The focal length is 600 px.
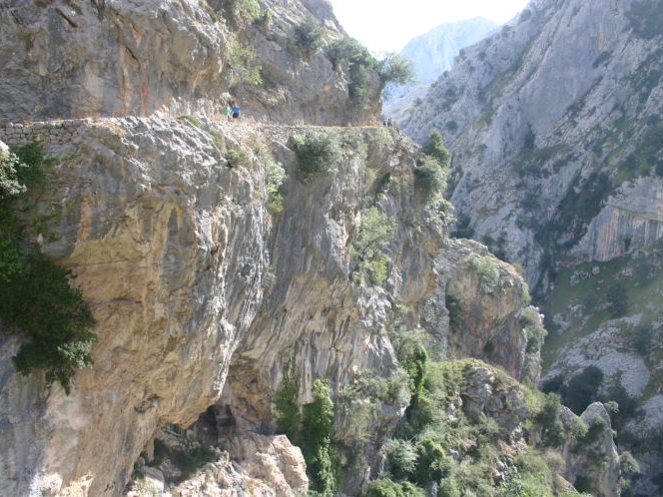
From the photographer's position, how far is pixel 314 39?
3102cm

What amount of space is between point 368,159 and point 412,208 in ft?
20.4

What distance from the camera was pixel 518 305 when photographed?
48.2m

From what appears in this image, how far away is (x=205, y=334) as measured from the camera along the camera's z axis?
54.7 feet

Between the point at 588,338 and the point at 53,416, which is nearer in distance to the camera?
the point at 53,416

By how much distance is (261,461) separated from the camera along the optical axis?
2120 cm

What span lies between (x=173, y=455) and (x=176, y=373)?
165 inches

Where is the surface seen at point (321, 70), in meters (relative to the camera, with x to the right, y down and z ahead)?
(-0.56, -9.50, 32.03)

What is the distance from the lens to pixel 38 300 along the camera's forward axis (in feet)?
43.5

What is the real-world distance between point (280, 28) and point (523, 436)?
28.0m

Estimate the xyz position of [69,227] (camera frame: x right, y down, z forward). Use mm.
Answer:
(-5907, -483, 13442)

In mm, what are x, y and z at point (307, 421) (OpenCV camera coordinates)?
(-993, 7010, 24299)

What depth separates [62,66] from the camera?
15588mm

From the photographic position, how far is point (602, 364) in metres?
67.1

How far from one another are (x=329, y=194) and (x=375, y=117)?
1471 centimetres

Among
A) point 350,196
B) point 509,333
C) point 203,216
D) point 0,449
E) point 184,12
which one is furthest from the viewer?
point 509,333

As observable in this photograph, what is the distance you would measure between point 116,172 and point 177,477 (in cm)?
1008

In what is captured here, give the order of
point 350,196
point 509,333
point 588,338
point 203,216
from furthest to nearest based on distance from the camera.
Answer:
1. point 588,338
2. point 509,333
3. point 350,196
4. point 203,216

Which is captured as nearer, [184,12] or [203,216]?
[203,216]

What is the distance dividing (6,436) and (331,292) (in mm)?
14227

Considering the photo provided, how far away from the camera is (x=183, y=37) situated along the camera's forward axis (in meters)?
18.5

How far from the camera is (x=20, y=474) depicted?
12641 millimetres

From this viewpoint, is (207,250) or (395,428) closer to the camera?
(207,250)
